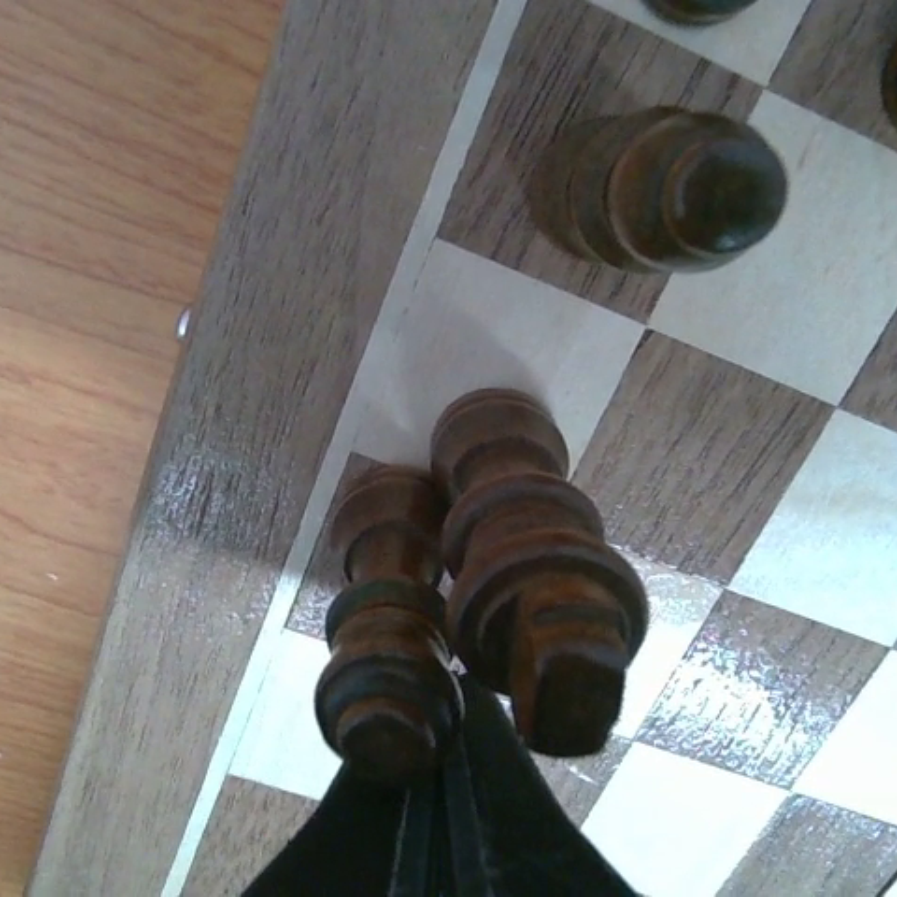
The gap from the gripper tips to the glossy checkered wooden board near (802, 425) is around 6.3 cm.
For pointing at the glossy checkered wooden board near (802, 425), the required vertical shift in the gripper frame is up.
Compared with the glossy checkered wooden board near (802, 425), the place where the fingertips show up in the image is lower.
